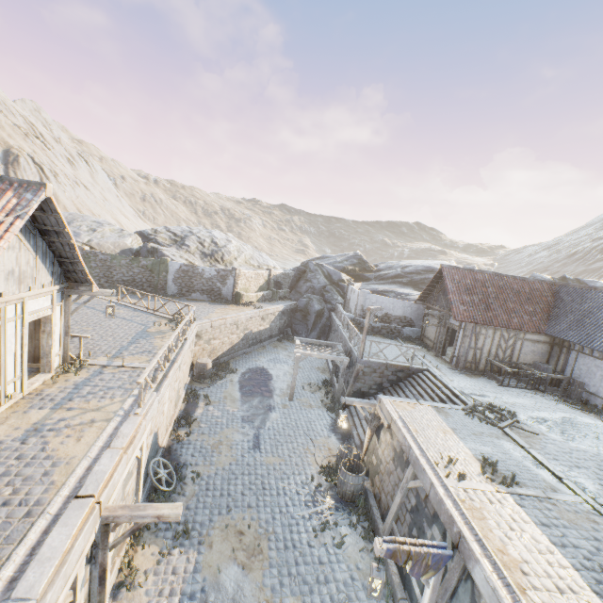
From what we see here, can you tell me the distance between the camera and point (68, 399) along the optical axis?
9.07 metres

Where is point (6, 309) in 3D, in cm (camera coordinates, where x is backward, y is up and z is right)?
(-780, -21, -765)

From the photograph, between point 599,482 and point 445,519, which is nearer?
point 445,519

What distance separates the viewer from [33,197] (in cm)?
711

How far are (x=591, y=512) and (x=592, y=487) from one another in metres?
1.42

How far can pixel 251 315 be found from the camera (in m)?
24.2

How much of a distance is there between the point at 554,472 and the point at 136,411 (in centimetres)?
1251

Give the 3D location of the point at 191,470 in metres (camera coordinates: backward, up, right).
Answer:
(-11.24, -6.31, -4.09)

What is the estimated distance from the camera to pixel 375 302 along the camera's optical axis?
24.0m

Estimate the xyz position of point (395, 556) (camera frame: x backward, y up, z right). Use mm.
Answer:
(-6141, -5191, 1909)

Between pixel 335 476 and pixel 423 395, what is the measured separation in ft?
20.6

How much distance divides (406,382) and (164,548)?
43.9ft

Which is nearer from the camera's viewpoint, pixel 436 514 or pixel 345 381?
pixel 436 514

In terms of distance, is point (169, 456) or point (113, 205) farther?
point (113, 205)

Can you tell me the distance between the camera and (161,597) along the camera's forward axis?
7.28 meters

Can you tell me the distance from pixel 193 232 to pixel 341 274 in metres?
19.0

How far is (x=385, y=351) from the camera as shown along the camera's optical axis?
1934 centimetres

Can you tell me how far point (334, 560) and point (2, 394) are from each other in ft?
33.9

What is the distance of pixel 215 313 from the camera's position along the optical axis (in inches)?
888

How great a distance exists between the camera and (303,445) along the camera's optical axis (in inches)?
548

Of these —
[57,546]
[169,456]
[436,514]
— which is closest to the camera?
[57,546]

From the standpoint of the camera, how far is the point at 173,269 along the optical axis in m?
25.9

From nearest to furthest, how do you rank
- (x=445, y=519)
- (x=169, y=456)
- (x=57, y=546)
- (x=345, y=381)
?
(x=57, y=546) → (x=445, y=519) → (x=169, y=456) → (x=345, y=381)
